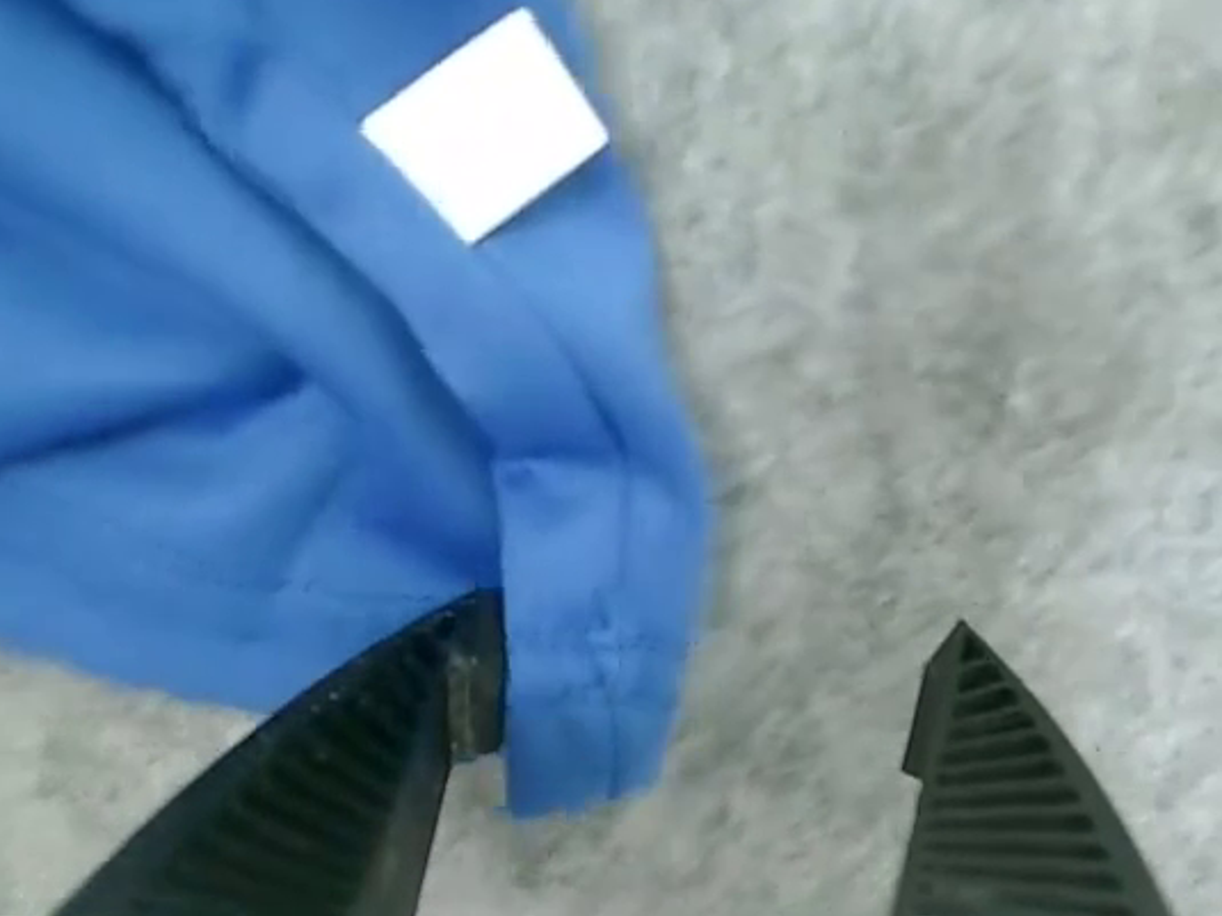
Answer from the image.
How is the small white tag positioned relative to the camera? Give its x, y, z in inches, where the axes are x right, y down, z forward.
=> (-0.3, -1.3, 4.0)
